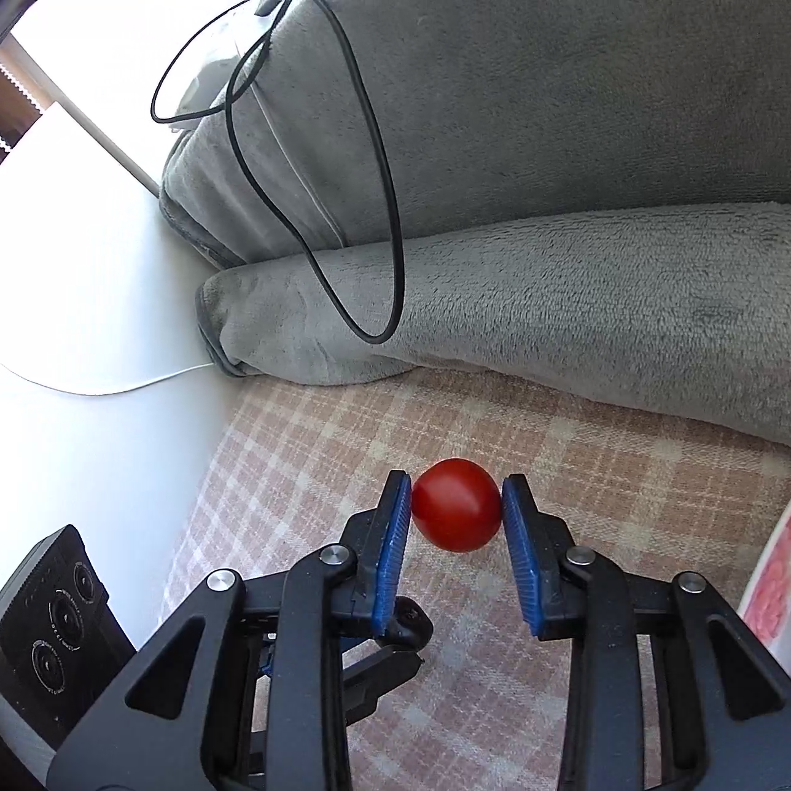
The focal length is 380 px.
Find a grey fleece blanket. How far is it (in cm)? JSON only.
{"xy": [764, 320], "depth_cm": 7.6}
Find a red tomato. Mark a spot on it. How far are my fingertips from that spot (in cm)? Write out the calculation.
Where the fingertips would meet: pixel (455, 492), depth ≈ 12.9 cm
Red tomato: pixel (454, 500), depth ≈ 11.5 cm
Forward = object depth - fingertip depth = 11.5 - 12.9 = -1.4 cm
Right of the fingertips ≈ 0.0 cm
Down from the fingertips ≈ -0.1 cm
Total distance = √(forward² + right² + down²) = √((-1.4)² + 0.0² + (-0.1)²) = 1.4 cm
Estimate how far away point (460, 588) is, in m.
0.14
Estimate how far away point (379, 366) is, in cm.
21.3
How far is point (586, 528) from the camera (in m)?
0.13
